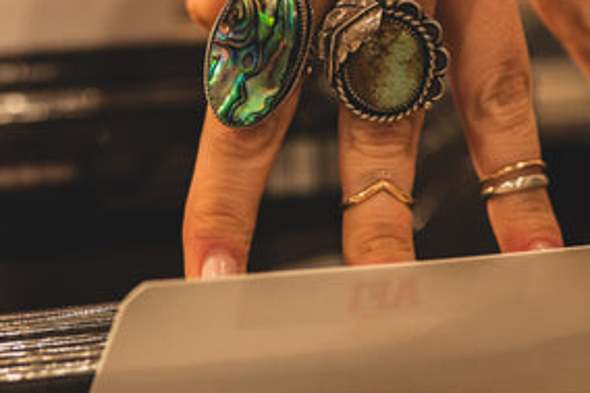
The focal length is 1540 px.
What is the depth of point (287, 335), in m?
0.296
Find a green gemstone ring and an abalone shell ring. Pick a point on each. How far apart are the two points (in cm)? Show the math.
Green gemstone ring: pixel (383, 57), depth ≈ 34.4 cm
Abalone shell ring: pixel (258, 46), depth ≈ 33.6 cm
Gap across the image ≈ 2.8 cm
Depth gap = 34.4 - 33.6 = 0.8 cm
Distance = sqrt(gap across the image^2 + depth gap^2) = sqrt(2.8^2 + 0.8^2) = 2.9 cm
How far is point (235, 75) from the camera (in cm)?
33.9
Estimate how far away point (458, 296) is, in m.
0.300
